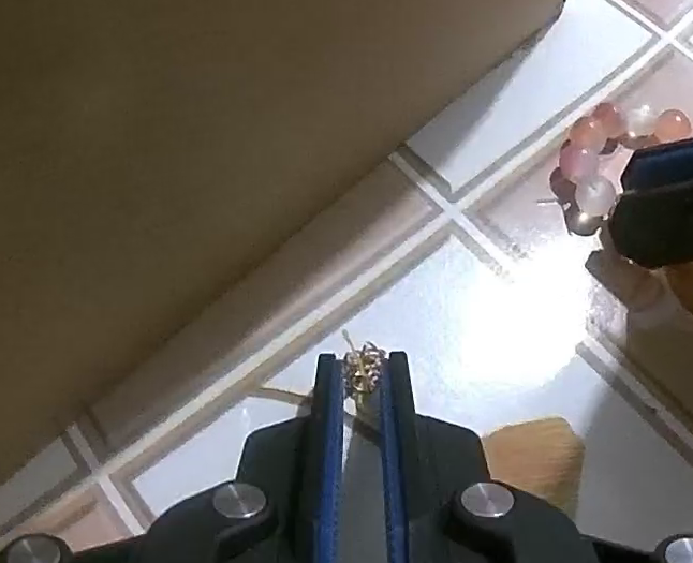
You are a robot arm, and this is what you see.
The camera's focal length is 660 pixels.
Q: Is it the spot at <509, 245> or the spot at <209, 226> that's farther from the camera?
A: the spot at <509, 245>
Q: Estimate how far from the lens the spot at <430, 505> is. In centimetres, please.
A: 8.4 cm
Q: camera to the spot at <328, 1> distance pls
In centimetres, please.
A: 9.6 cm
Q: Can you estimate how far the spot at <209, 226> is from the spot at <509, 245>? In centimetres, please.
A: 6.9 cm
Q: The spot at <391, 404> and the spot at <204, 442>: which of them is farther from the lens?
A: the spot at <204, 442>
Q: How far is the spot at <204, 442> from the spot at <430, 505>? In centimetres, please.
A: 6.0 cm
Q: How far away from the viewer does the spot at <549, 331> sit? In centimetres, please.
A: 13.8 cm
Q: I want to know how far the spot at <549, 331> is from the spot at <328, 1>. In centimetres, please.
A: 8.3 cm
